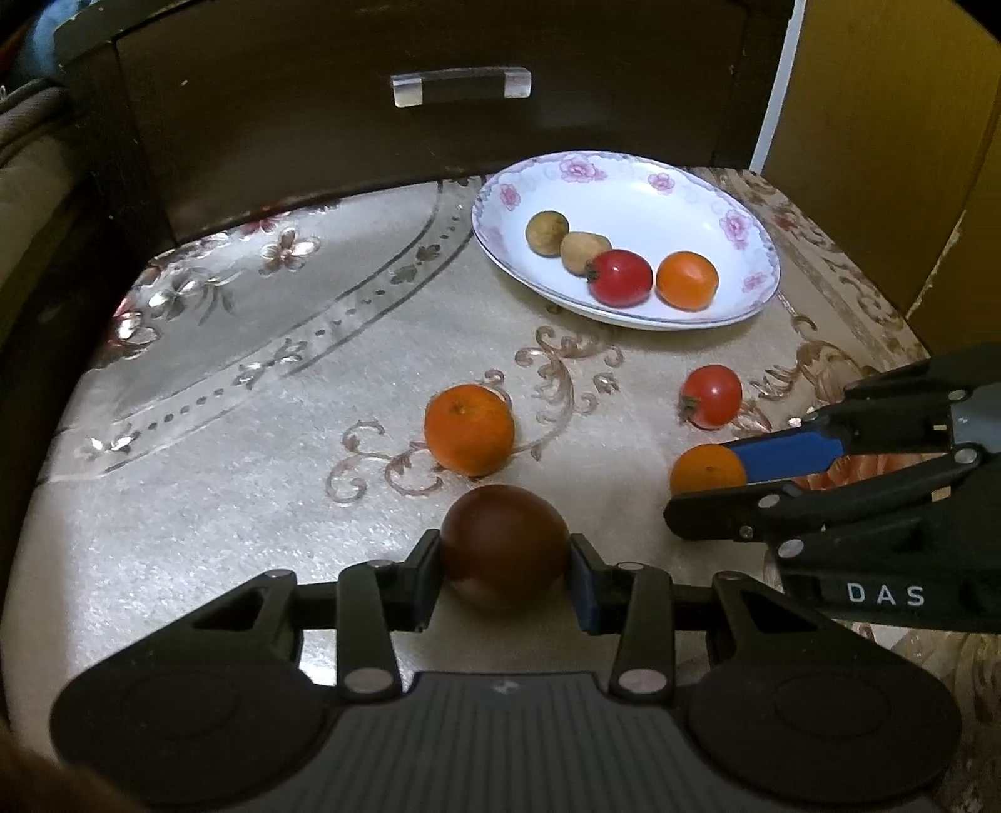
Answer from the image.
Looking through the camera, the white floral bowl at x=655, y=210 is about 28.1 cm away.
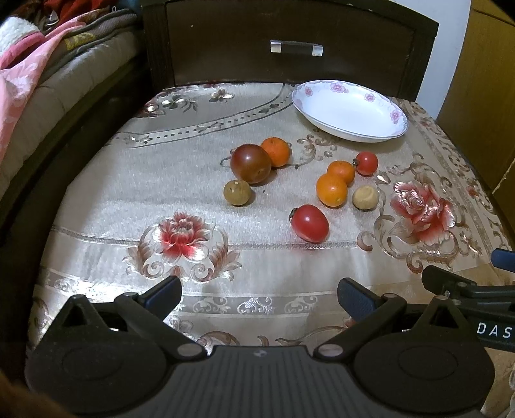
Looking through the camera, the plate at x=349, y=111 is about 33.8 cm away.
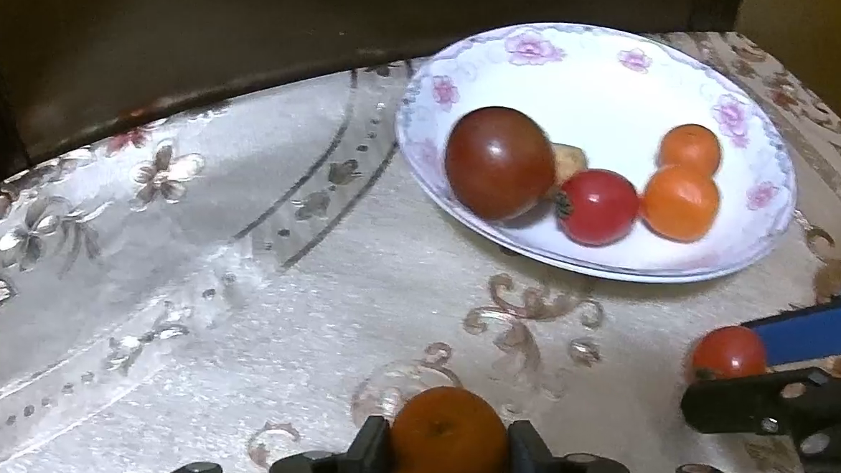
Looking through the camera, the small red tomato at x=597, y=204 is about 19.0 cm away.
